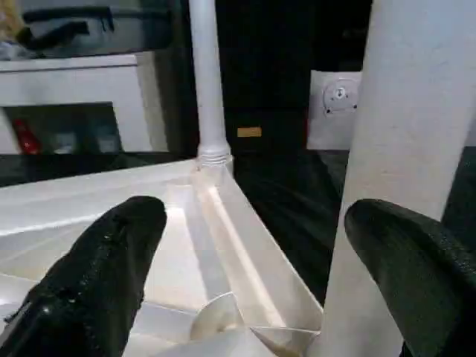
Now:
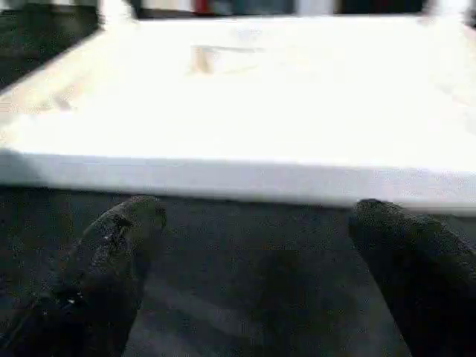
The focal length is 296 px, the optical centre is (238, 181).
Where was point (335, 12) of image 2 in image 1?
[166, 142]
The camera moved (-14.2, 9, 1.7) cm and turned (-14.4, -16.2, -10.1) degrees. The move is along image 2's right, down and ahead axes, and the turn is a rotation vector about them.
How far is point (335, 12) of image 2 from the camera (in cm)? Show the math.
Same point in image 1: (166, 142)
Lens distortion: small
With the camera's turn undone = (166, 142) rotated by (14.4, 16.2, 10.1) degrees = (264, 59)
Shift in x = 264 - 335 = -71 px
Pixels from centre = 264 - 238 = 26 px
Depth = (focal length * move right - pixels from centre * move ahead) / shift = (296 * (-14.2) - 26 * 1.7) / (-71) = (-4203.2 - 44.2) / (-71) = -4247.4 / (-71) = 59.8 cm
